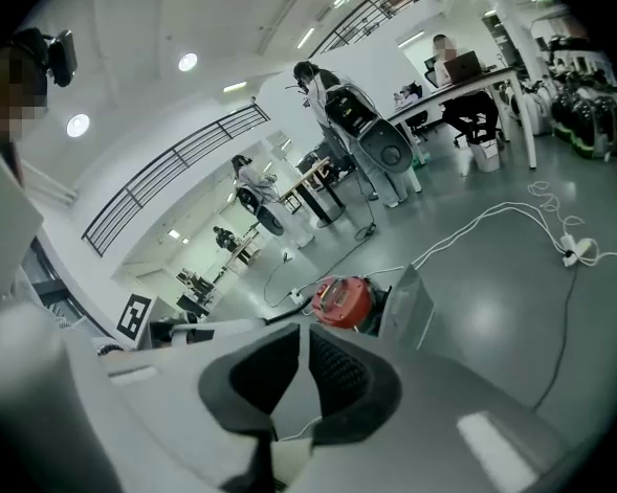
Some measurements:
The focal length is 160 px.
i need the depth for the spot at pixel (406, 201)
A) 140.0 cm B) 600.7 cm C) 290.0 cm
A) 140.0 cm
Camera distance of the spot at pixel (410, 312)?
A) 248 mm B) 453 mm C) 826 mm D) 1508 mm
B) 453 mm
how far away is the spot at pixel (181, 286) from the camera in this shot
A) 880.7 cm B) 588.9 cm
B) 588.9 cm
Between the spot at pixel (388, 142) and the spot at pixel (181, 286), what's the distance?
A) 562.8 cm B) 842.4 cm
B) 842.4 cm
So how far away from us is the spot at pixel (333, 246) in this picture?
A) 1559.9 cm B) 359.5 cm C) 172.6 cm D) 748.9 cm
C) 172.6 cm
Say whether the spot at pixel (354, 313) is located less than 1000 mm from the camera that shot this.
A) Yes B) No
A) Yes
